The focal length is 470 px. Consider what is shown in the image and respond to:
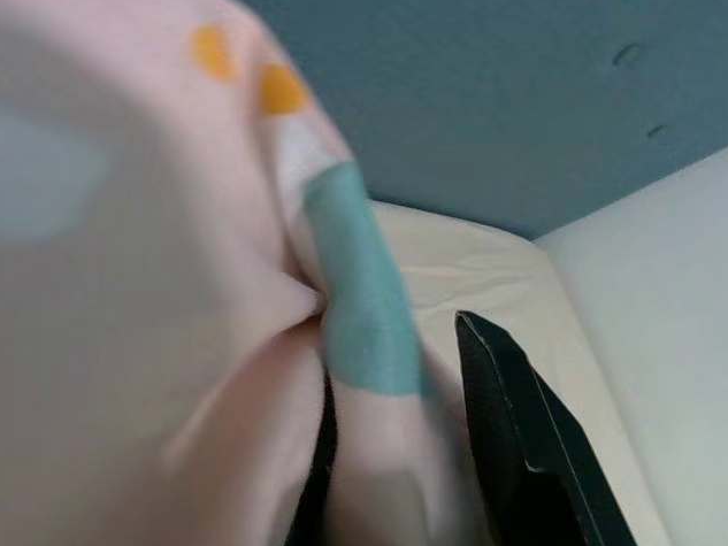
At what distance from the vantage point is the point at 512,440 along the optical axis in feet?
0.23

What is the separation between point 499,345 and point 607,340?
84.7 centimetres

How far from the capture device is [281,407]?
7.1 cm

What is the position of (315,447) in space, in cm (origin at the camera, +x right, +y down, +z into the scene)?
(-0.7, 2.6, 6.9)

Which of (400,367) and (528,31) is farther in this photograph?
(528,31)

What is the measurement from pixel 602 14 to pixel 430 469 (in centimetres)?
37.2

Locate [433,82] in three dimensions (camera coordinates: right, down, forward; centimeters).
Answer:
(5.3, -14.7, 35.7)

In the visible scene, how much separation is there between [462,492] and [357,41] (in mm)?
292

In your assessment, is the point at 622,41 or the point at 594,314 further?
the point at 594,314

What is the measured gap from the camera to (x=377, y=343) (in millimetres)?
75

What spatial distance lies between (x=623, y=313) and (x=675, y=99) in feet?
1.42

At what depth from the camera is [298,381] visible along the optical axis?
75 millimetres

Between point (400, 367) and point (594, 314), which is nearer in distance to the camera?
point (400, 367)

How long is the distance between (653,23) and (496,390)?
0.40 m

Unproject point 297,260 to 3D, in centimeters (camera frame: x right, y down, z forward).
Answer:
(-1.3, -0.2, 9.0)

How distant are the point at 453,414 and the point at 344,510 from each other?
2.7 cm

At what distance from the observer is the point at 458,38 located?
0.32 metres

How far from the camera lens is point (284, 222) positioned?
9.0cm

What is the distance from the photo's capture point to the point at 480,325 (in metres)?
0.09

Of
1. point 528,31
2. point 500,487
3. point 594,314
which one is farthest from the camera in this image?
point 594,314

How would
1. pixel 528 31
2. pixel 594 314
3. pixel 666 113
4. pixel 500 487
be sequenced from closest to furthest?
pixel 500 487 → pixel 528 31 → pixel 666 113 → pixel 594 314

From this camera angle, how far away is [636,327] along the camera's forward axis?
797mm

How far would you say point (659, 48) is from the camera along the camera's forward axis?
0.38 m
